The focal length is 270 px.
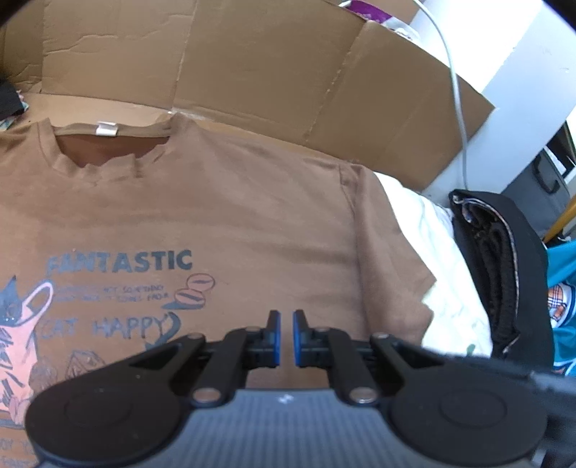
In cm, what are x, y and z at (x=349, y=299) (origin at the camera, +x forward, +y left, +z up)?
(23.0, -5.6, -4.1)

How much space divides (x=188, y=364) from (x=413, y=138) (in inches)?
16.45

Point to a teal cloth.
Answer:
(562, 266)

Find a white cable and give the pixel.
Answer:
[457, 93]

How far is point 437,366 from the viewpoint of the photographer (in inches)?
2.54

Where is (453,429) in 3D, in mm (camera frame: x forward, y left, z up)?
(40, -36, -38)

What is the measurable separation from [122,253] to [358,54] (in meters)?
0.346

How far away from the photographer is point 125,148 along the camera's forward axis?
0.229 m

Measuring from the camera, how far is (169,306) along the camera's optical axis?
0.549 feet

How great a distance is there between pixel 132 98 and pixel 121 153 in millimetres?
179

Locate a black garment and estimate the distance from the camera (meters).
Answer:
(504, 269), 0.255 meters

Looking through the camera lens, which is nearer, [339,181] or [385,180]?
[339,181]

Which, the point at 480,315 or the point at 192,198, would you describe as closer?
the point at 192,198

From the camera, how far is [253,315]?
0.624 ft

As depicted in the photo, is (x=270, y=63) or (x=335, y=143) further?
(x=335, y=143)

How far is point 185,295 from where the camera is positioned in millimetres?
177

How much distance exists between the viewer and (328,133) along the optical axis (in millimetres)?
367

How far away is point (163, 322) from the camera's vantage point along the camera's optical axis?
6.32 inches

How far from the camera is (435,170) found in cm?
39.2

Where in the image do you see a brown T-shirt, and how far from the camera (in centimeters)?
[230,215], 23.2 centimeters
